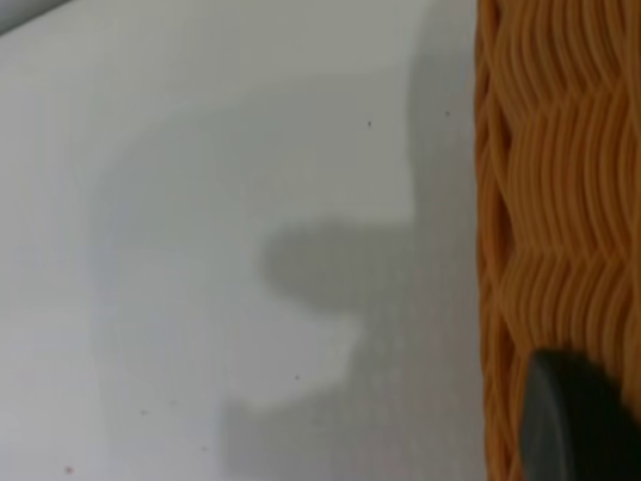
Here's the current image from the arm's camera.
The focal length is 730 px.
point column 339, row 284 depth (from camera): 0.28 metres
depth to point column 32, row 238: 0.30 metres
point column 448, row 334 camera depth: 0.27 metres
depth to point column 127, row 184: 0.30 metres
